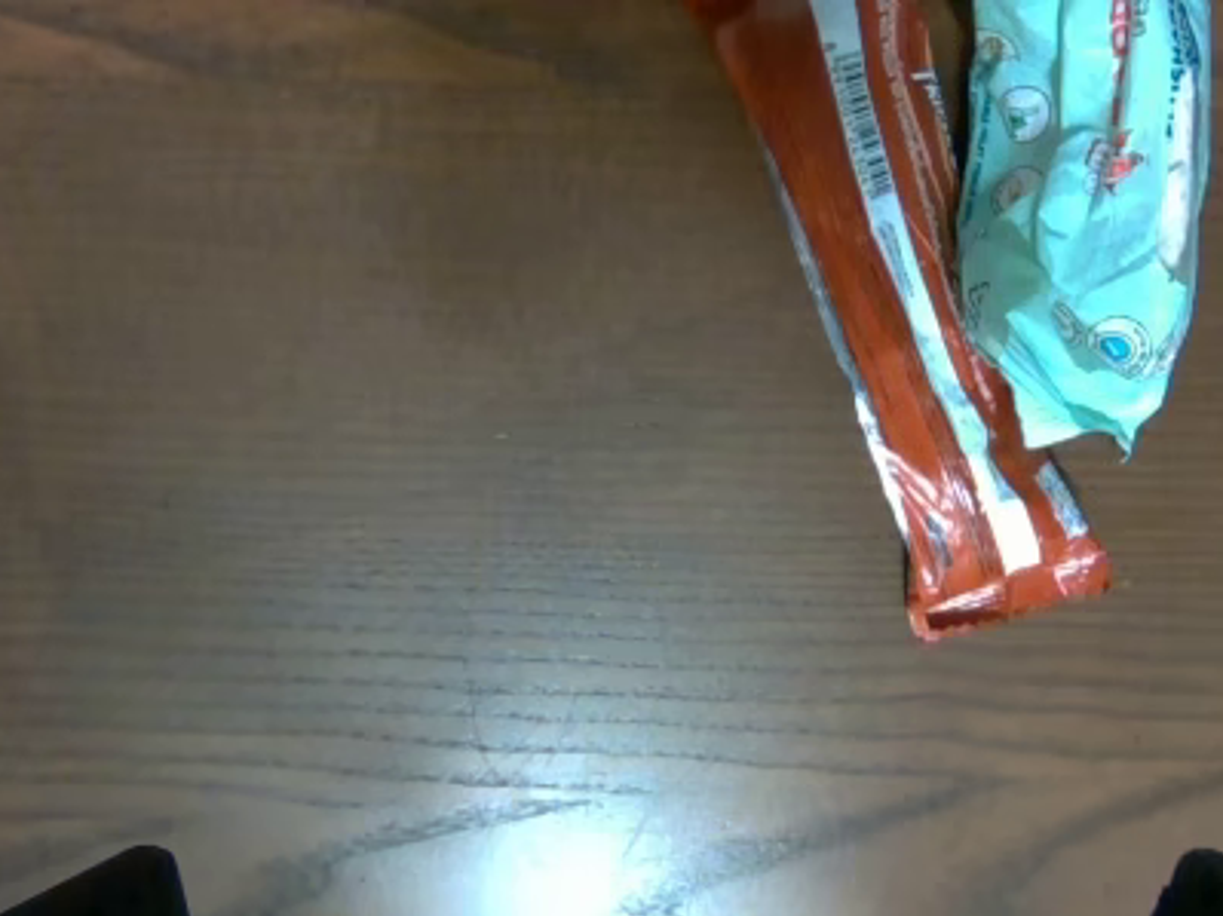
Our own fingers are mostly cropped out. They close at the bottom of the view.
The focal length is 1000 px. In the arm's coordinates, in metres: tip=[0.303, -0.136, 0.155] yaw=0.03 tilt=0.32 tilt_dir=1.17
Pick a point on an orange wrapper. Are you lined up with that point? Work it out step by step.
Orange wrapper: pixel (826, 59)
Where the gripper would land: (576, 576)
Gap right in the picture ≈ 0.053 m
Gap up in the picture ≈ 0.118 m
Picture right, in the arm's axes = (cos(yaw), sin(yaw)) = (cos(0.03), sin(0.03)) = (1.000, 0.030)
Picture up, in the arm's axes = (-sin(yaw), cos(yaw)) = (-0.030, 1.000)
Move = gap right × picture right + gap up × picture up = 0.053 × (1.000, 0.030) + 0.118 × (-0.030, 1.000) = (0.049, 0.120) m
New position = tip + move = (0.303, -0.136) + (0.049, 0.120) = (0.352, -0.016) m
Length of the move = √(0.049² + 0.120²) = 0.130 m
Lined up (within 0.02 m)? 0.130 ≥ 0.02, so no
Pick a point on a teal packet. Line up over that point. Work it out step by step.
Teal packet: pixel (1092, 65)
Where the gripper would land: (576, 576)
Gap right in the picture ≈ 0.105 m
Gap up in the picture ≈ 0.115 m
Picture right, in the arm's axes = (cos(yaw), sin(yaw)) = (cos(0.03), sin(0.03)) = (1.000, 0.030)
Picture up, in the arm's axes = (-sin(yaw), cos(yaw)) = (-0.030, 1.000)
Move = gap right × picture right + gap up × picture up = 0.105 × (1.000, 0.030) + 0.115 × (-0.030, 1.000) = (0.102, 0.118) m
New position = tip + move = (0.303, -0.136) + (0.102, 0.118) = (0.405, -0.018) m
Length of the move = √(0.102² + 0.118²) = 0.156 m
Lined up already (within 0.02 m)? 0.156 ≥ 0.02, so no
